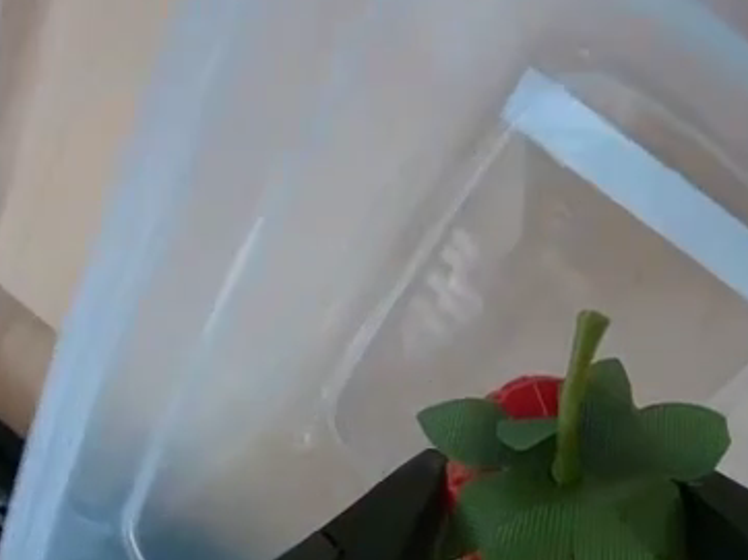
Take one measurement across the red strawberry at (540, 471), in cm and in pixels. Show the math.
Real span ≈ 3.6 cm
Edges: (445, 475), (705, 465)
Span in pixels = √((705 - 445)² + (475 - 465)²) = 260 px
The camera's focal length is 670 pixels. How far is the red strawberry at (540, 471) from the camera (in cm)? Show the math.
Distance = focal length × real span / span in pixels = 670 × 3.6 / 260 = 9.3 cm
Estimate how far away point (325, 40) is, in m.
0.165
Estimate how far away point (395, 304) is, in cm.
18.3
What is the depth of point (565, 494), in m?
0.086
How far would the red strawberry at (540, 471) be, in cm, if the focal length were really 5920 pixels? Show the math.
Distance = focal length × real span / span in pixels = 5920 × 3.6 / 260 = 82.0 cm
